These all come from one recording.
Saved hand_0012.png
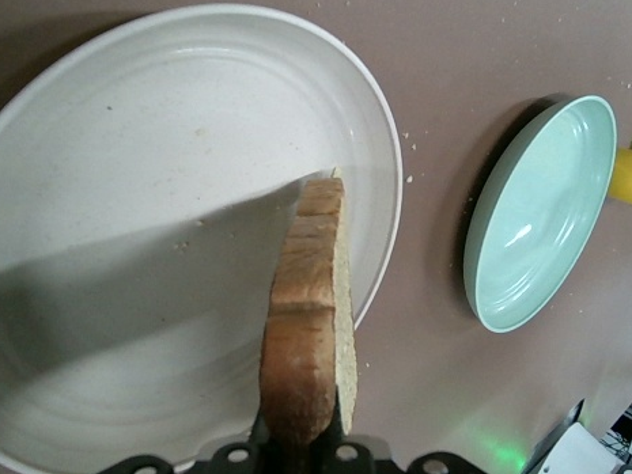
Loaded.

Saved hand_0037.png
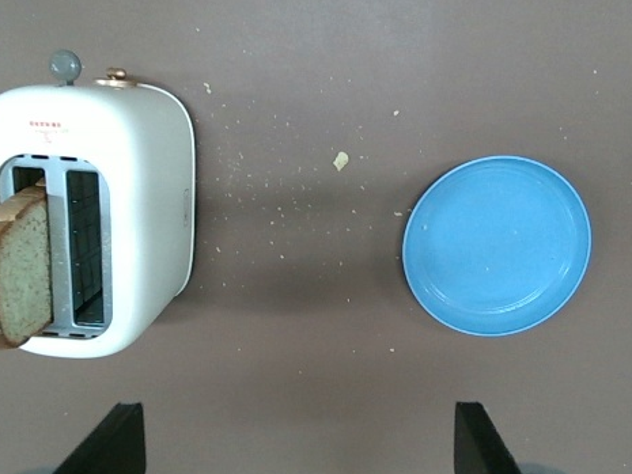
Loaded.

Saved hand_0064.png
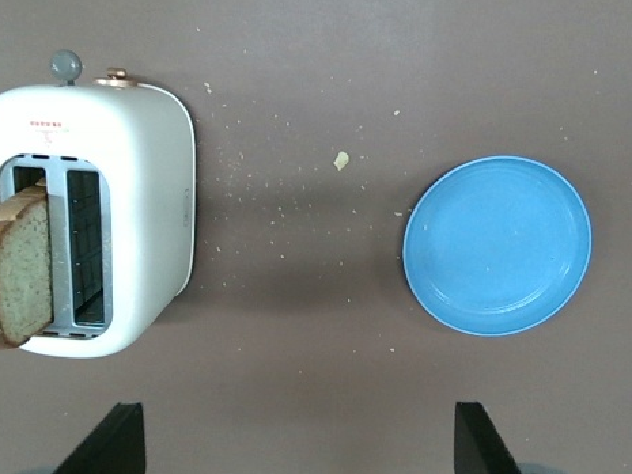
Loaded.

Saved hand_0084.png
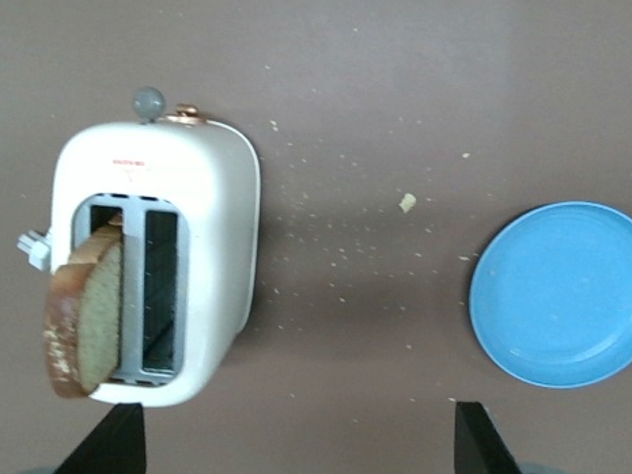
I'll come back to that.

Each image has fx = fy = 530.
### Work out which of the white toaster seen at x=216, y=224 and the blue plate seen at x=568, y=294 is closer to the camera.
the white toaster

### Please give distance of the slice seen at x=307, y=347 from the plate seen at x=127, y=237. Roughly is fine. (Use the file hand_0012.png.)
~10 cm

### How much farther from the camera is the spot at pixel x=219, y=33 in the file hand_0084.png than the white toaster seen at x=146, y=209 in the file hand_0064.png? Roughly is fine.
8 cm

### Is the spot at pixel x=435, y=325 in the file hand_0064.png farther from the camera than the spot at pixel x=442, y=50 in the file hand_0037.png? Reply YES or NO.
YES

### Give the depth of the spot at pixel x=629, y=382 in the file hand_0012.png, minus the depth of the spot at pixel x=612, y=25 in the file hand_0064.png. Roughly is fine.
62 cm

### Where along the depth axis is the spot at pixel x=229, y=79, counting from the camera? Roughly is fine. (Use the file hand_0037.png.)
~53 cm

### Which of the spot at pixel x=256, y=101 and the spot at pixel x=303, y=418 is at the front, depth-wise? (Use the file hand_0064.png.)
the spot at pixel x=256, y=101

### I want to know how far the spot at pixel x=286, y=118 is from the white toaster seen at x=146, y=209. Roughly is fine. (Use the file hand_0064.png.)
~19 cm

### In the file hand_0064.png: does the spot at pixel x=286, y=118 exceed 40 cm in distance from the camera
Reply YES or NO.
YES

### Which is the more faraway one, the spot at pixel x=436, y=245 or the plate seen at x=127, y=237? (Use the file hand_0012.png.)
the spot at pixel x=436, y=245

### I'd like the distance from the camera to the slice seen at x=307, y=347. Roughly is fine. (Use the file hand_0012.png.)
~12 cm

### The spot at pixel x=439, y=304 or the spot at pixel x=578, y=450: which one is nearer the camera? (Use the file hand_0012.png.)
the spot at pixel x=439, y=304

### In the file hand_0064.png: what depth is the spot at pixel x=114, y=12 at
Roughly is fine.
~52 cm

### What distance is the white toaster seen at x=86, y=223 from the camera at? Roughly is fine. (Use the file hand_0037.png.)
~44 cm

